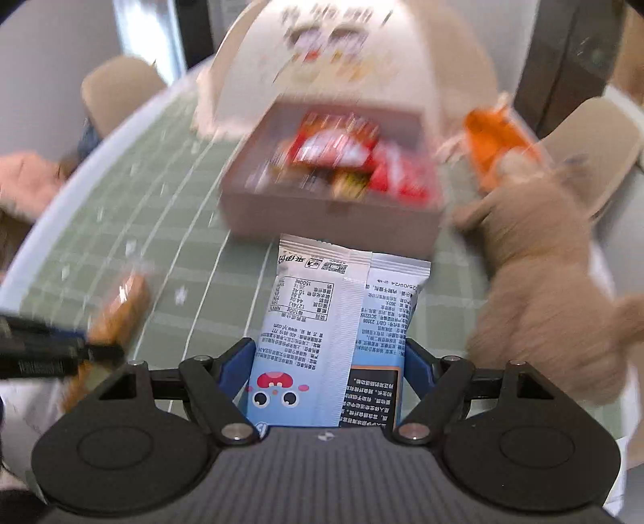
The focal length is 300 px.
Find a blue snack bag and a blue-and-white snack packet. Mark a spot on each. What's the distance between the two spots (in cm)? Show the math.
Blue snack bag: at (397, 281), depth ≈ 13.0 cm
Blue-and-white snack packet: at (309, 328), depth ≈ 12.4 cm
Gap across the image ≈ 4.3 cm
Depth gap = 13.0 − 12.4 = 0.6 cm
Distance = √(gap across the image² + depth gap²) = √(4.3² + 0.6²) = 4.3 cm
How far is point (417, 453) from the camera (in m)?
0.049
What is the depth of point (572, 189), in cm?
20.6
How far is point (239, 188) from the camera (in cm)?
24.5
